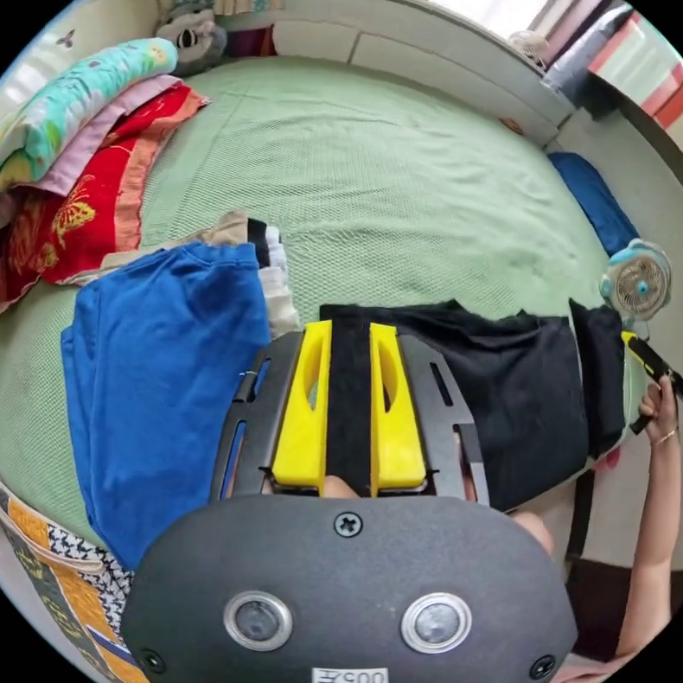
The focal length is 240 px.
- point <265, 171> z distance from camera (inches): 16
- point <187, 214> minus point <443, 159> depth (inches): -8
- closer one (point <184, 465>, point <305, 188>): point <184, 465>
